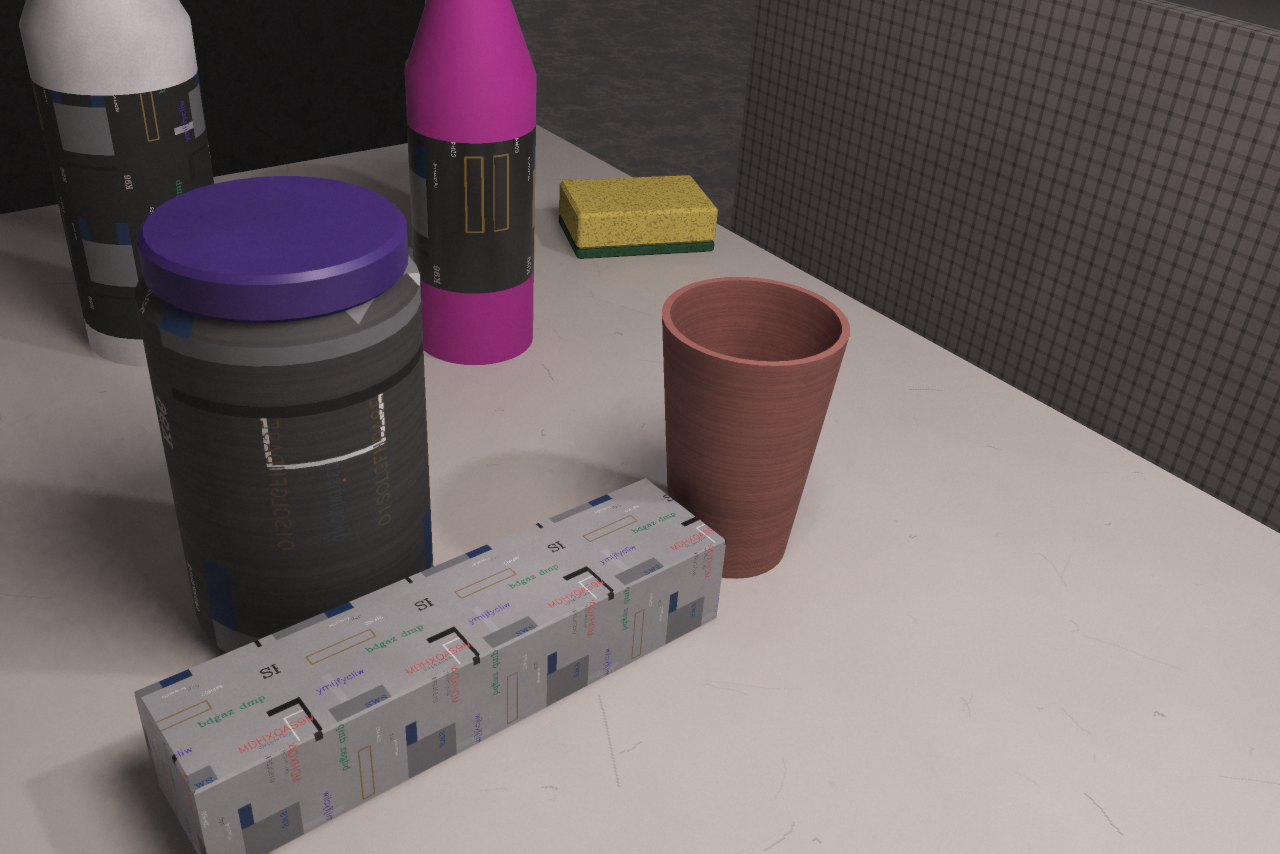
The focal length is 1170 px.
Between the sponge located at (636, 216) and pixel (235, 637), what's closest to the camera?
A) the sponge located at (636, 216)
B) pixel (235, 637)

B) pixel (235, 637)

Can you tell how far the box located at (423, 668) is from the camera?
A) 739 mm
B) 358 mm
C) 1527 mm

B) 358 mm

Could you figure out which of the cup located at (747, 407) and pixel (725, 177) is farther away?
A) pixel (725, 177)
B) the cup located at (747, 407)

A) pixel (725, 177)

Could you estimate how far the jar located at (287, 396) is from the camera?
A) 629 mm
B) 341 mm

B) 341 mm

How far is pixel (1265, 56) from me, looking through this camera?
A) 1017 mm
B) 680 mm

B) 680 mm

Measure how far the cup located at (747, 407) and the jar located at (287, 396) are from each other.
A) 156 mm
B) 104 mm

A) 156 mm

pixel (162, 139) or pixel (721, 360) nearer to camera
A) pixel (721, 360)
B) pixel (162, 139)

A) pixel (721, 360)

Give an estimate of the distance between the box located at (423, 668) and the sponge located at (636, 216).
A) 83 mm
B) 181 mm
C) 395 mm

C) 395 mm

